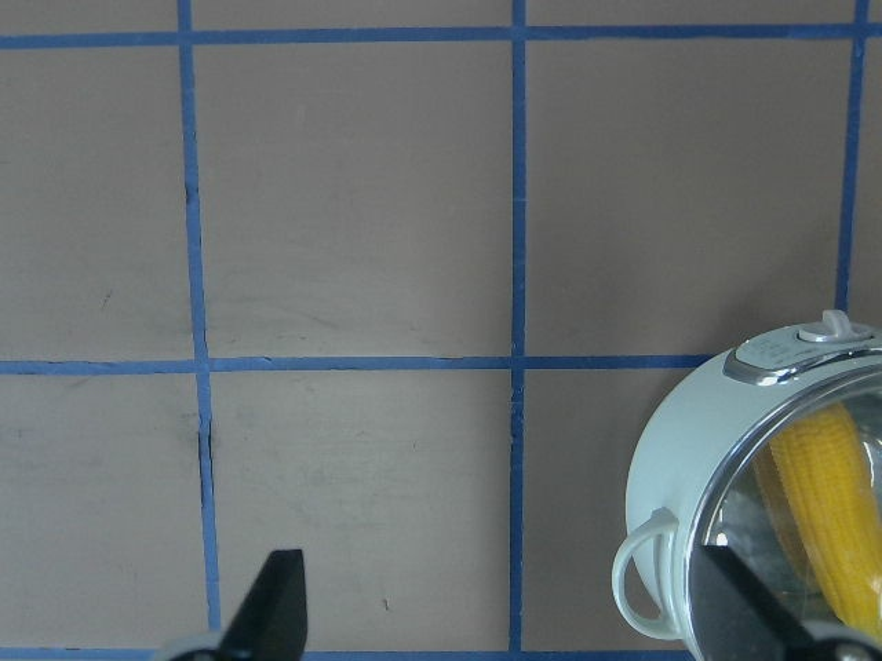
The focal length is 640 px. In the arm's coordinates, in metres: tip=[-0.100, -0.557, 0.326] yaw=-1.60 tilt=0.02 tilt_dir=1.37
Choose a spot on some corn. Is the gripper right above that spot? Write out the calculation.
Corn: at (819, 455)
Going straight down, the gripper lands at: (470, 364)
Error right in the picture ≈ 0.212 m
Error up in the picture ≈ -0.043 m
Picture right, in the arm's axes = (cos(yaw), sin(yaw)) = (cos(-1.60), sin(-1.60)) = (-0.029, -1.000)
Picture up, in the arm's axes = (-sin(yaw), cos(yaw)) = (1.000, -0.029)
Move = error right · picture right + error up · picture up = 0.212 · (-0.029, -1.000) + (-0.043) · (1.000, -0.029) = (-0.049, -0.211) m
Target = tip + move = (-0.100, -0.557) + (-0.049, -0.211) = (-0.149, -0.768) m
Length of the move = √((-0.049)² + (-0.211)²) = 0.217 m
Lined up (within 0.02 m)? 0.217 ≥ 0.02, so no
